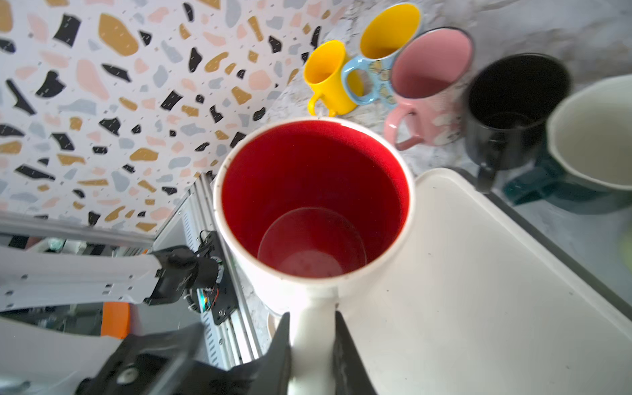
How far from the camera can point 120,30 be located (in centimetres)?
42.9

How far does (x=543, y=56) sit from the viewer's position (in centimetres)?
21.5

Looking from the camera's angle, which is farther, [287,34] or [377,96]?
[287,34]

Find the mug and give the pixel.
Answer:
[312,204]

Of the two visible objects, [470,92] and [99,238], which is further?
[99,238]

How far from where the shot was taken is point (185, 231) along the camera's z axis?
651mm

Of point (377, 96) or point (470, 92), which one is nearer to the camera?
point (470, 92)

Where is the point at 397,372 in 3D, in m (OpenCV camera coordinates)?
(0.102, 0.206, 0.289)

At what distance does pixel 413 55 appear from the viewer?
28.5cm

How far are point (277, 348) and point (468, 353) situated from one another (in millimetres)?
291

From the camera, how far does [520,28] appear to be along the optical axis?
324 millimetres

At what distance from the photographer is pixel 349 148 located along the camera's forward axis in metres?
0.11

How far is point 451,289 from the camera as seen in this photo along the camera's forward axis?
283 millimetres

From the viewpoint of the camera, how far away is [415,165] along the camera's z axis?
352mm

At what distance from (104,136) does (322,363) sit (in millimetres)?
700

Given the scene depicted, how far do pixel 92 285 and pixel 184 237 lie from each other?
34.6 cm

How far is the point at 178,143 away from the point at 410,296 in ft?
2.12

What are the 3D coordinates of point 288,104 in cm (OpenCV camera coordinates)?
(-6.8, -21.8, 56.2)
